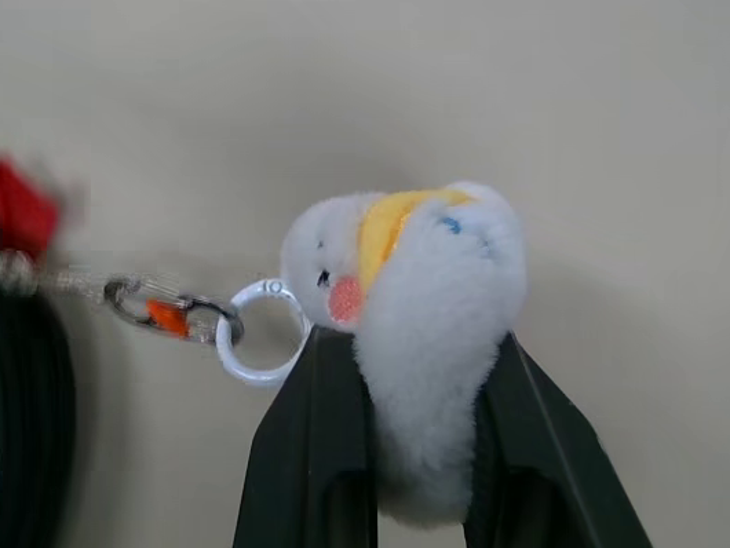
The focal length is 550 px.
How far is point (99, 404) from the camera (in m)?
0.153
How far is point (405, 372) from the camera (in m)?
0.067
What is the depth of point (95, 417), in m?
0.152
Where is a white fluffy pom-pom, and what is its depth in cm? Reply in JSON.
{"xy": [418, 314], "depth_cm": 6.7}
